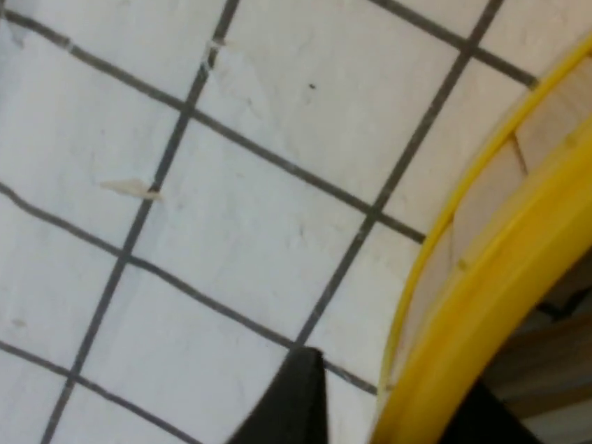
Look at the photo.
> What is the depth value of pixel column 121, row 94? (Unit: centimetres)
approx. 14.5 centimetres
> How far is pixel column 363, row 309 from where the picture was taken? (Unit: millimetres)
approx. 145 millimetres
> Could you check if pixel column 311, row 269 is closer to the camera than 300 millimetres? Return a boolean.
true
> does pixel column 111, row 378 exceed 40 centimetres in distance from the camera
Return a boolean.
false
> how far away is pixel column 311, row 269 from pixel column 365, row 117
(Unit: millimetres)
approx. 37 millimetres
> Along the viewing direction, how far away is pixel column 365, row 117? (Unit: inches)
approx. 5.2 inches
